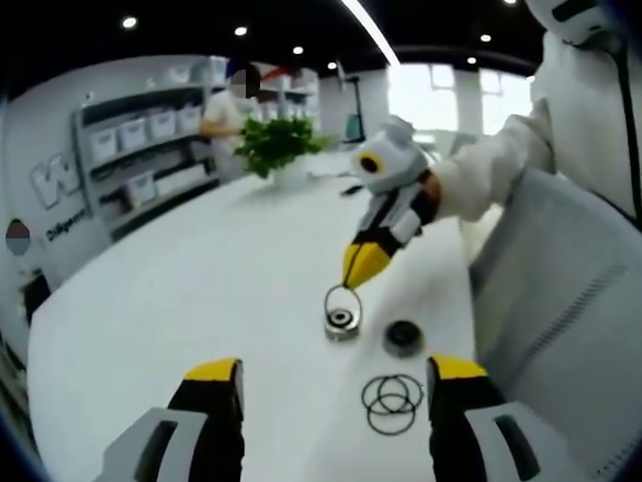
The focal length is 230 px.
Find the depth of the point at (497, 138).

9.9 in.

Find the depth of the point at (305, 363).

8.8 in.

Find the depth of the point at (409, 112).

164.3 in.

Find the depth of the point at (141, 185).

67.4 in.

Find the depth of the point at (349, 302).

11.9 in.

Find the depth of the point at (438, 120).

156.3 in.

